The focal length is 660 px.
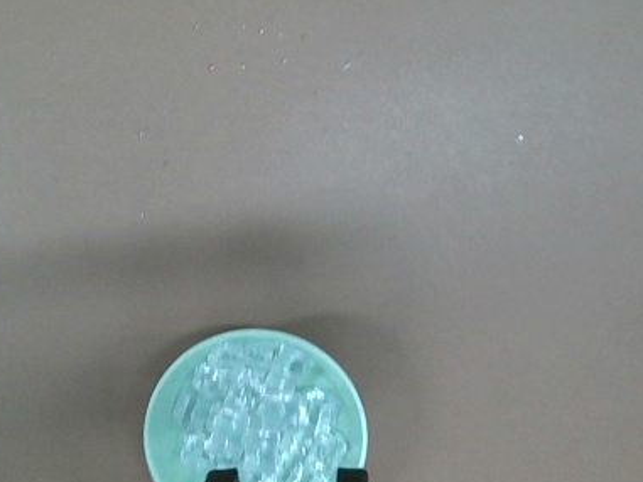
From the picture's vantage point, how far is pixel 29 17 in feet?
1.376

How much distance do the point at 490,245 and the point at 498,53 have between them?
124mm

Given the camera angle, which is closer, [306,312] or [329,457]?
[329,457]

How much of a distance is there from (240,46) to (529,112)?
0.625 feet

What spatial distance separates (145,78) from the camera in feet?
1.387

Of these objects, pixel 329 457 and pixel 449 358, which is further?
pixel 449 358

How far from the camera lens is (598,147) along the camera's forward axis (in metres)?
0.426

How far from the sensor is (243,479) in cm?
41.3

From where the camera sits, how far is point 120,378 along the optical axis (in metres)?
0.439

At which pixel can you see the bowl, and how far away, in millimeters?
(169, 444), 407 millimeters

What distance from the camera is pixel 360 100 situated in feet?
1.391

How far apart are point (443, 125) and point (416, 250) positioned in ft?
0.272

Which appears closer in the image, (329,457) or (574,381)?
(329,457)

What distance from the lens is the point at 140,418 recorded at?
441 millimetres

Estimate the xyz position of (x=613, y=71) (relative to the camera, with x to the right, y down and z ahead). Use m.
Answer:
(0.189, -0.110, 0.422)

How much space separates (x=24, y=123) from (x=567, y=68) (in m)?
0.352

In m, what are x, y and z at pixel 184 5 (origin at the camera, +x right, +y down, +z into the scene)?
(-0.086, -0.149, 0.419)

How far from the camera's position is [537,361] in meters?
0.438
